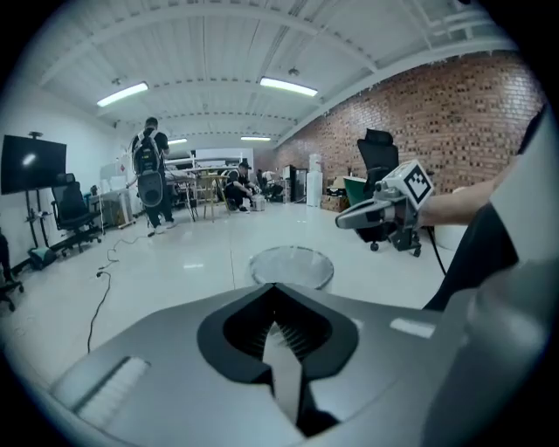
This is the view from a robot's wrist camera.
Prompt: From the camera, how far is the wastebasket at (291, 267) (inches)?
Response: 15.6 inches

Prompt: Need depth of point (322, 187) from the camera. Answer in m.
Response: 3.207 meters

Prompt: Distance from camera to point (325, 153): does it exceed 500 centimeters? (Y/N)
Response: N

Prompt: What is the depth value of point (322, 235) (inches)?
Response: 50.3 inches

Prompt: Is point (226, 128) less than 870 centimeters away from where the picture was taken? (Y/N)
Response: Y

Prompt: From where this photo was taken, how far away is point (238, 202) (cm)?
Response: 275.5 centimeters

